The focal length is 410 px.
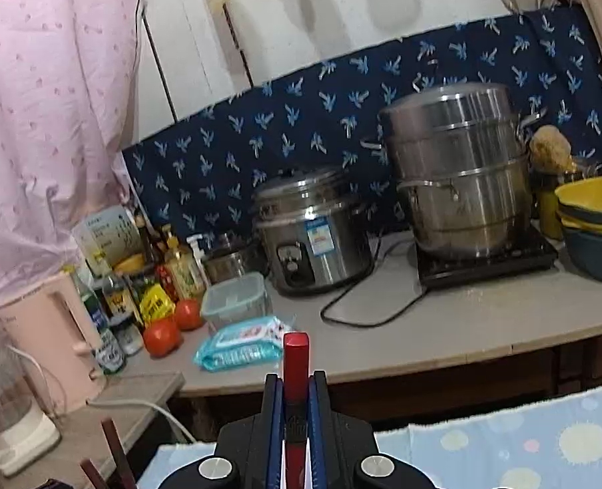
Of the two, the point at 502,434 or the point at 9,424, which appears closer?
the point at 502,434

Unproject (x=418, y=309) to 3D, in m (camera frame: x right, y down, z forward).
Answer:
(0.213, 0.116, 0.721)

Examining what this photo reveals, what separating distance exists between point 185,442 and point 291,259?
0.442 m

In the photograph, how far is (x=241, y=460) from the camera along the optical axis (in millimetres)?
78

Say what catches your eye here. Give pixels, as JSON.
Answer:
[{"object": "red chopstick", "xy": [295, 370]}]

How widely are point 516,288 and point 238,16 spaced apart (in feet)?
3.563

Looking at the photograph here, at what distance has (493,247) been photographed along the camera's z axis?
734 mm

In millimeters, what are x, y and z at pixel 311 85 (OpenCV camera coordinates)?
(28, -428, 1052)

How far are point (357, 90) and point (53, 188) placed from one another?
33.91 inches

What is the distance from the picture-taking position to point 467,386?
0.648 m

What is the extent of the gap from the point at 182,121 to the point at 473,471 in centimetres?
114.9

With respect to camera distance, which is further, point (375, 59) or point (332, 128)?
point (332, 128)

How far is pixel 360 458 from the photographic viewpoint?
0.255 ft

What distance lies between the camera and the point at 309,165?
44.73 inches

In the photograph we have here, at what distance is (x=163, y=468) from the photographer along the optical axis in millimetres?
498

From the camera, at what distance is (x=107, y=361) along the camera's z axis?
802mm

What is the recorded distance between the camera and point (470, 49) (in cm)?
92.6

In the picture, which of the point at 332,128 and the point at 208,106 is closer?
the point at 332,128
